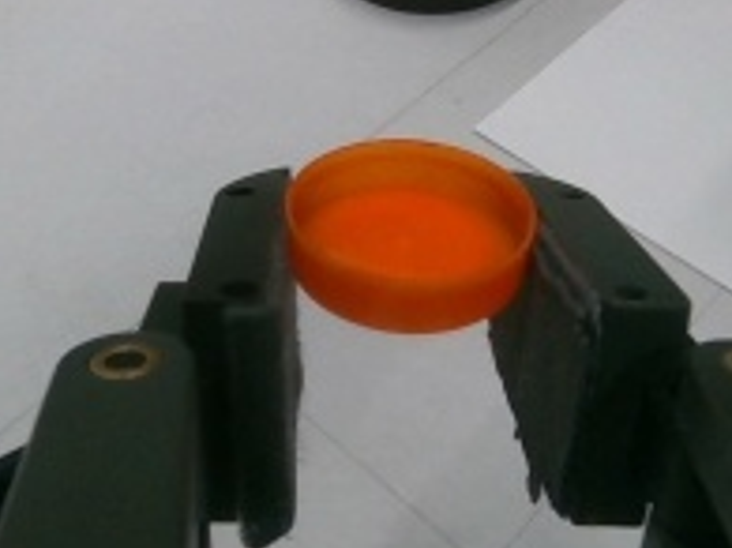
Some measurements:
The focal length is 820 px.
Q1. Quick check: how far is the surface at x=696, y=463 from the surface at x=223, y=369, in meters? Roughly is fine. Reply in plain English.
A1. The Euclidean distance from the surface at x=696, y=463 to the surface at x=223, y=369 measures 0.05 metres.

Q2. Depth reading at the surface at x=696, y=463, in meters? Roughly is fine. Reply in plain English.
A2. The distance from the camera to the surface at x=696, y=463 is 0.07 metres.

Q3. the surface at x=223, y=369 or the surface at x=549, y=24 nearer to camera
Reply in plain English.
A3. Between the surface at x=223, y=369 and the surface at x=549, y=24, the one more in the foreground is the surface at x=223, y=369.

Q4. Estimate how far from the lens the surface at x=692, y=148 is. I need it in meters. Roughly is fine. Reply in plain English.
A4. The camera depth at the surface at x=692, y=148 is 0.21 metres.

